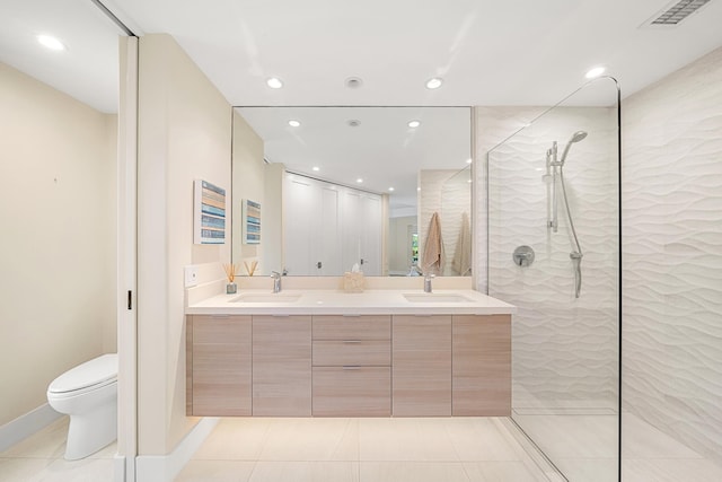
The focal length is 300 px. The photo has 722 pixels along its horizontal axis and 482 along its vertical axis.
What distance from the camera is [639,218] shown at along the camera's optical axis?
6.58 feet

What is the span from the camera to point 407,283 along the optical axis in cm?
230

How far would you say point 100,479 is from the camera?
1552 mm

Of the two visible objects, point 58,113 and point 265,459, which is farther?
point 58,113

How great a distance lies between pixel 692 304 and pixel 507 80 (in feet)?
5.53

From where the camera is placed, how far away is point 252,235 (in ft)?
7.56

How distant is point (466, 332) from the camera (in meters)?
1.68

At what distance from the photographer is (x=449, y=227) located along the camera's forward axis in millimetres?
2264

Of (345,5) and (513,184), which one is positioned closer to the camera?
(345,5)

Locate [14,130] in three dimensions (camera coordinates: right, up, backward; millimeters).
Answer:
(-2085, 664, -1816)

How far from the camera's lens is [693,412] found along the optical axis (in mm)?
1712

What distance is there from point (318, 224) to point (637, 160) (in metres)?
2.24

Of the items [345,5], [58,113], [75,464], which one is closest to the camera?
[345,5]

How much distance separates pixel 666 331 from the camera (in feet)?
6.05

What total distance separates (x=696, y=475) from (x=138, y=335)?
2965 millimetres

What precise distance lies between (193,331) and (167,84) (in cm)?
130

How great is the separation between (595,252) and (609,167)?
1.31 ft

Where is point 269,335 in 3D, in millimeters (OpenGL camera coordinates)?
(-509, -525, -1675)

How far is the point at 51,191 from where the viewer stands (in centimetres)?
201

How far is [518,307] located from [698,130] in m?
1.40

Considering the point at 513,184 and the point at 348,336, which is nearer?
the point at 348,336

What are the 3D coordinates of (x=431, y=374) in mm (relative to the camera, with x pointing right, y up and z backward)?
(389, -734, -1667)

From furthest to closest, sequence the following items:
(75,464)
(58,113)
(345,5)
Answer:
(58,113) > (75,464) > (345,5)
